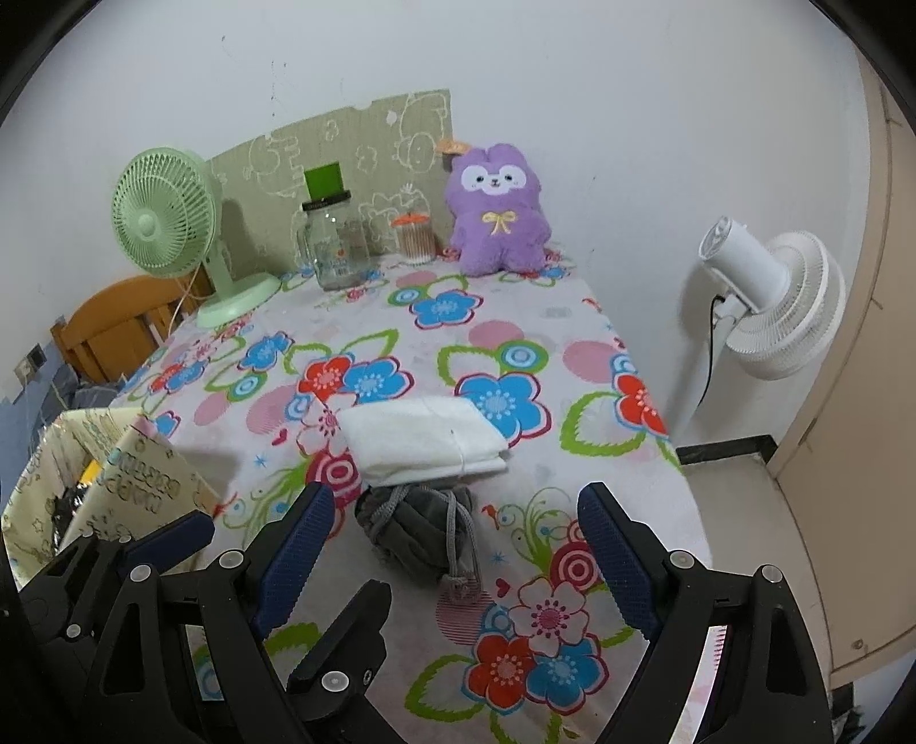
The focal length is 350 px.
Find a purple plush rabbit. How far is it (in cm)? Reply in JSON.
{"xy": [498, 212], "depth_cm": 42.3}
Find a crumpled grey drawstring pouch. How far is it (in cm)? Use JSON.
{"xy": [421, 530], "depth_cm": 16.2}
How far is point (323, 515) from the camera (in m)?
0.106
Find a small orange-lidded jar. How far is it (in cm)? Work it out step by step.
Pixel: (414, 236)
Edge pixels: (396, 243), (434, 233)
Apparent size = sqrt((434 - 396)**2 + (243 - 233)**2) = 39 px
Actual size ~ 5.9 cm
Distance = focal length * actual size / apparent size = 350 * 5.9 / 39 = 52.9 cm
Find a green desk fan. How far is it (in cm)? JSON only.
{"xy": [172, 229], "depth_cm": 33.4}
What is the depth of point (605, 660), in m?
0.123
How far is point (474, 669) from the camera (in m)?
0.131
